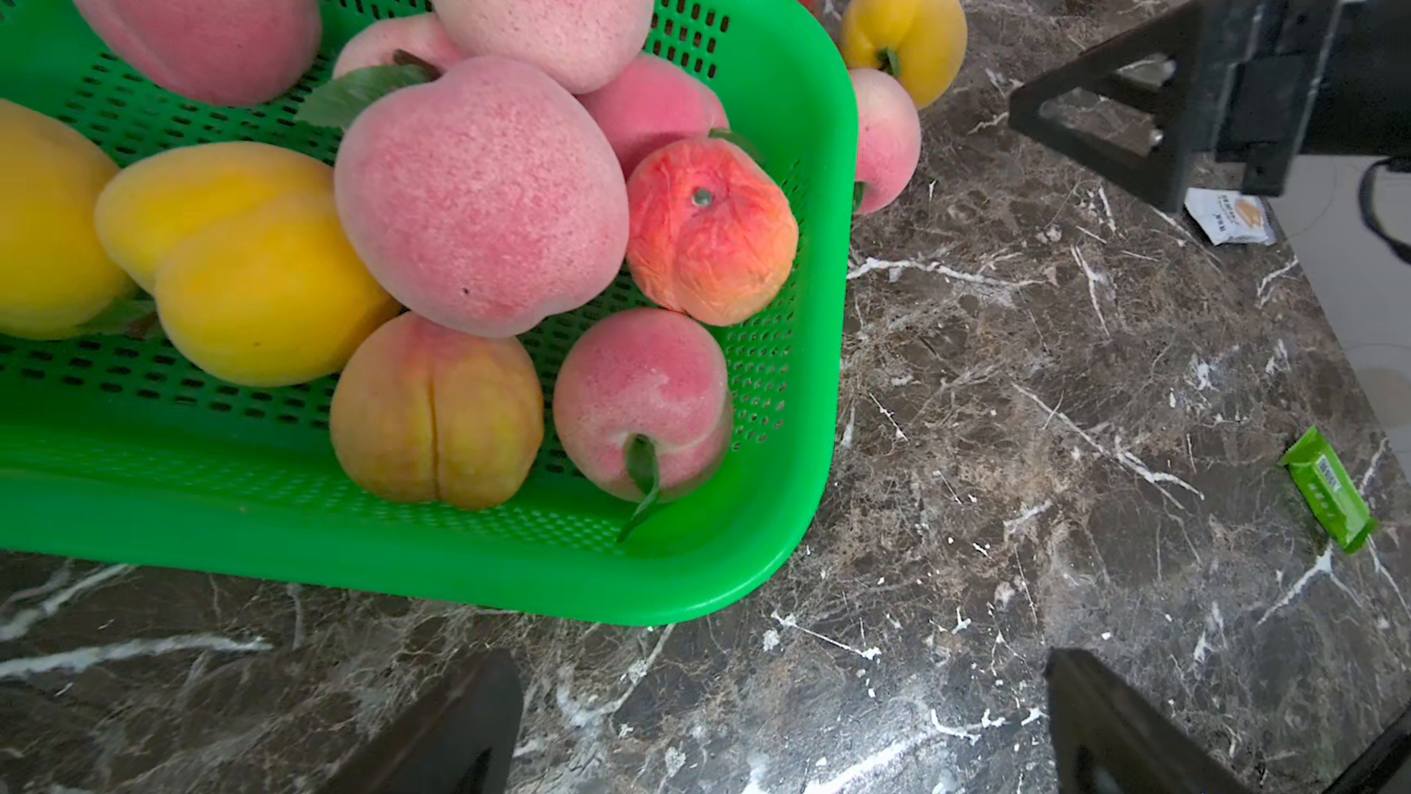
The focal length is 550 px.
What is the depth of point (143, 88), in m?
0.245
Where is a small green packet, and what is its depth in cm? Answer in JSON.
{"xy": [1320, 476], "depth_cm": 42.8}
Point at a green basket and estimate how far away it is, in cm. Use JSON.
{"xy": [221, 506], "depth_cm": 14.6}
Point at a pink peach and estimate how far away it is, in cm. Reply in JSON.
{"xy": [640, 380], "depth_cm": 20.5}
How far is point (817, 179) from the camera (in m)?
0.246
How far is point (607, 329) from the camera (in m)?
0.215
